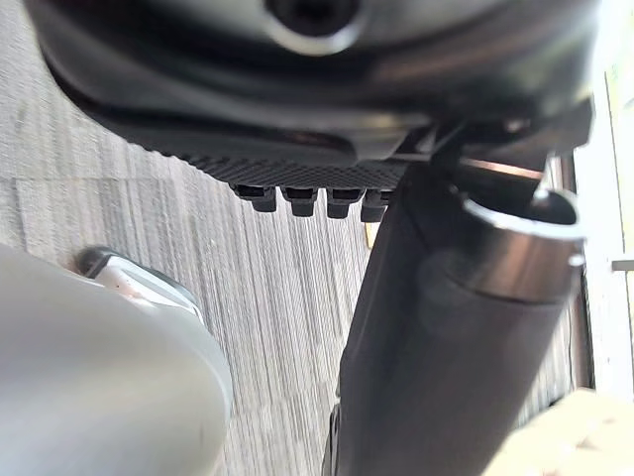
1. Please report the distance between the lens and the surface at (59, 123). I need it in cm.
about 47.3 cm
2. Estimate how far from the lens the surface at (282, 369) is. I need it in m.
about 0.677 m
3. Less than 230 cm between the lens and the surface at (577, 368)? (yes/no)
yes
